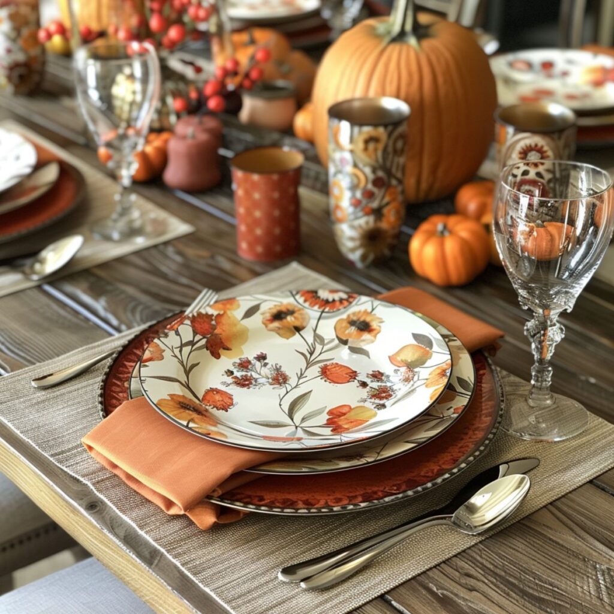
the orange cloth napkin @ (217, 463) width estimate (inches):
4.8
the silverware set @ (456, 513) span (inches):
8.5
the stacked plate @ (315, 394) measured length (inches):
12.9
the orange cloth napkin @ (217, 463) z-depth (inches):
42.1
